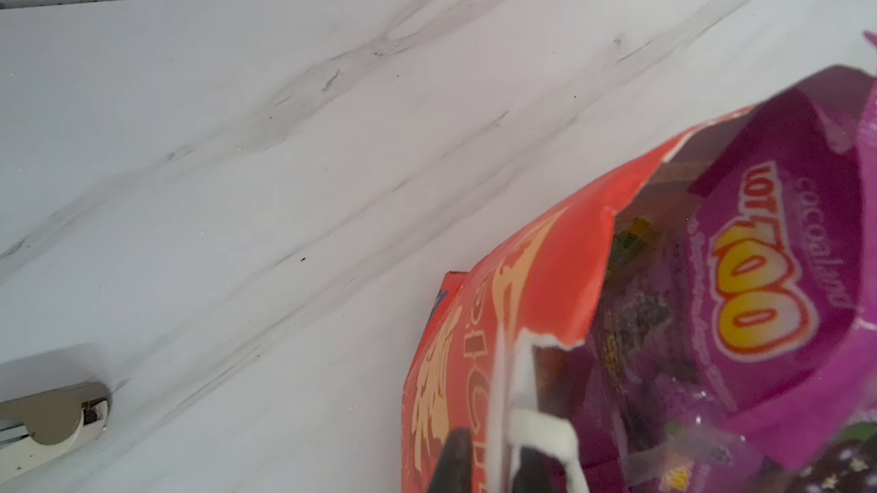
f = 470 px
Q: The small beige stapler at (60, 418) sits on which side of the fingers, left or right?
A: Left.
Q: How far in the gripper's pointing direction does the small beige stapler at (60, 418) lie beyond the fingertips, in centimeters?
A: 11.1 cm.
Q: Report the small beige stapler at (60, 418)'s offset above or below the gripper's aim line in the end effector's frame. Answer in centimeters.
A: Down 12.7 cm.
